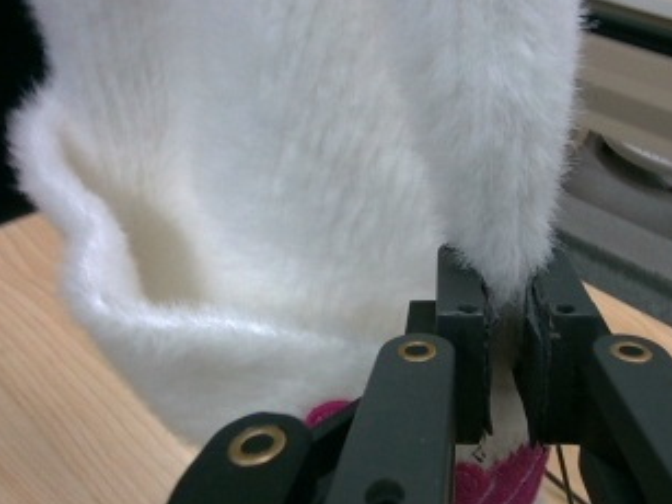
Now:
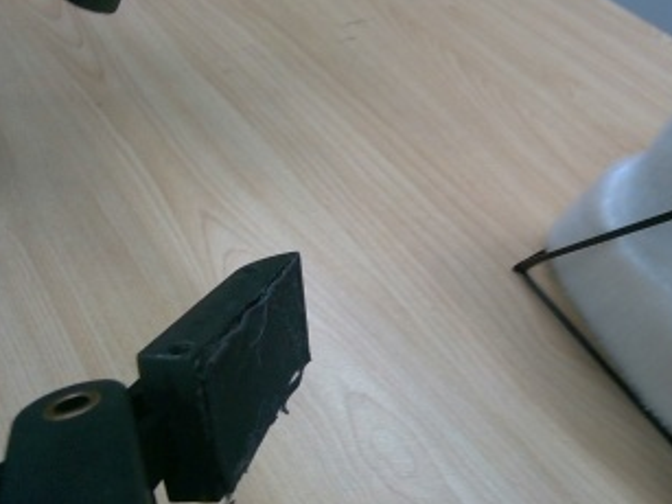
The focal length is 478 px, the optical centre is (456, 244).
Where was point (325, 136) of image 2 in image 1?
[89, 400]
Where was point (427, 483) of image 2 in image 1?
out of view
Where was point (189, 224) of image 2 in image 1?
out of view
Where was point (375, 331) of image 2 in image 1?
out of view
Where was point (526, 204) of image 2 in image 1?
hidden
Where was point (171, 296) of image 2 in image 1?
out of view
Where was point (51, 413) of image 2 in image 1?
on the gripper
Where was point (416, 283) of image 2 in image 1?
out of view
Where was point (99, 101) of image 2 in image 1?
out of view
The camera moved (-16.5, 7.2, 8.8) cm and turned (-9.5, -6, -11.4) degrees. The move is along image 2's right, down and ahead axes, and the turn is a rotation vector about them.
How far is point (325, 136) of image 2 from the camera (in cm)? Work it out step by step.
Match in image 1: (89, 400)
Lens distortion: small
With the camera's turn undone = (89, 400) rotated by (9.5, 6, 11.4) degrees = (157, 246)
Shift in x = 157 − 325 = -168 px
Pixels from centre = 157 − 456 = -299 px
Depth = (focal length × move right − pixels from centre × move ahead) ÷ shift = (478 × (-16.5) − (-299) × 8.8) ÷ (-168) = (-7887 − (-2631.2)) ÷ (-168) = -5255.8 ÷ (-168) = 31.3 cm
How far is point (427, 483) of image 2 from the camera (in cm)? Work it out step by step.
Match in image 1: out of view, so can't triangulate
Estimated depth ≈ 19.4 cm
